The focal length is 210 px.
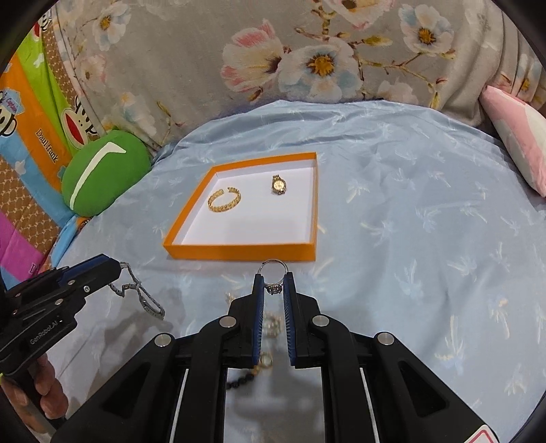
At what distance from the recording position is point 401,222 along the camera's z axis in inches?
9.15

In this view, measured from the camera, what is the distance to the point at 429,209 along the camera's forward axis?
238 mm

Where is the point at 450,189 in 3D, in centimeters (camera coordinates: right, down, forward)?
(29.0, -6.4, 25.3)

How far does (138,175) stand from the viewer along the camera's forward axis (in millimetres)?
562

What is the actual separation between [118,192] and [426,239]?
748mm

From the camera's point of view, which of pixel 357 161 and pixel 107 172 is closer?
pixel 357 161

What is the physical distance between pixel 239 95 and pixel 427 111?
52.8 cm

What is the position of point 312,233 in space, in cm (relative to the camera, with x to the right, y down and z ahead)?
(4.8, 0.5, 26.2)

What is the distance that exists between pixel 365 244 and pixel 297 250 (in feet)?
0.27

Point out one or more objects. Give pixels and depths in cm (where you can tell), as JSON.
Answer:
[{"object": "green cushion", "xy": [102, 173], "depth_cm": 48.8}, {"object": "ring", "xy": [273, 272]}, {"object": "floral fabric", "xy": [273, 61], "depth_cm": 40.6}, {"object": "orange tray", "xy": [239, 254], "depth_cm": 24.2}]

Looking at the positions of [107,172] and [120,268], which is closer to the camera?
[120,268]

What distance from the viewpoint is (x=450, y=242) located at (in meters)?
0.19

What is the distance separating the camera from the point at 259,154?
1.523 ft

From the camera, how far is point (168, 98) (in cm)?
48.6

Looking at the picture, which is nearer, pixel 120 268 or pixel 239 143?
pixel 120 268

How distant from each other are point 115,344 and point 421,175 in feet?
1.76

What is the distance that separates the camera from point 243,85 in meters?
0.47

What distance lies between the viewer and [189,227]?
32.6cm
